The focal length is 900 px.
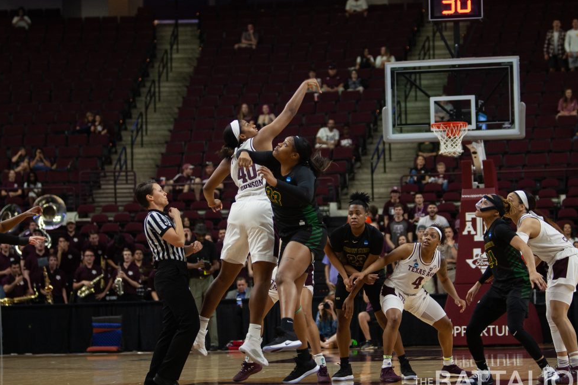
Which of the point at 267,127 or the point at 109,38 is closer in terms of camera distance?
the point at 267,127

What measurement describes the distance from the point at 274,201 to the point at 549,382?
2873 mm

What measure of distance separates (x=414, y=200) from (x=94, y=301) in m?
6.50

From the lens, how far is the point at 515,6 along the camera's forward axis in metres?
25.0

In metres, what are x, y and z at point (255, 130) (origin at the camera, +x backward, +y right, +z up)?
(-8.69, -0.33, 0.60)

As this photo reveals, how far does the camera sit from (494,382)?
8.12 metres

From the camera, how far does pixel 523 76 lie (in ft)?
71.1

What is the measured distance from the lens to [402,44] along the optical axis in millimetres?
24122

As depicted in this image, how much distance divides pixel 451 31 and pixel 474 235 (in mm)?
13005

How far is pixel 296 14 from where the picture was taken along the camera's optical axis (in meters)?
27.2

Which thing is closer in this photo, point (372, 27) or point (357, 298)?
point (357, 298)

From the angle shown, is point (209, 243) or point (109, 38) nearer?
point (209, 243)

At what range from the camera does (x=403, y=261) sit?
921cm

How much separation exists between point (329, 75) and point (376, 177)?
142 inches

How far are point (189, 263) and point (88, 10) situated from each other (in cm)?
1707

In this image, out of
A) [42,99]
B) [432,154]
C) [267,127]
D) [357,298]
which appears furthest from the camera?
[42,99]

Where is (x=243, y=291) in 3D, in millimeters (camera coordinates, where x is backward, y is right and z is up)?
(-15553, -778, -1708)

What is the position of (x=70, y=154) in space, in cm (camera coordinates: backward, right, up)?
(-2164, -527, 92)

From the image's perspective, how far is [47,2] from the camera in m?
30.9

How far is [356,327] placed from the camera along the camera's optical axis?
14.7 meters

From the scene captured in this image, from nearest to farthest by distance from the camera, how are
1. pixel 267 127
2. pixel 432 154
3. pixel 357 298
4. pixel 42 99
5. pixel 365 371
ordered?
pixel 267 127 → pixel 365 371 → pixel 357 298 → pixel 432 154 → pixel 42 99

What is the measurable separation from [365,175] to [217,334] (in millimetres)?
6975

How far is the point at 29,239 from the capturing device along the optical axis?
26.8ft
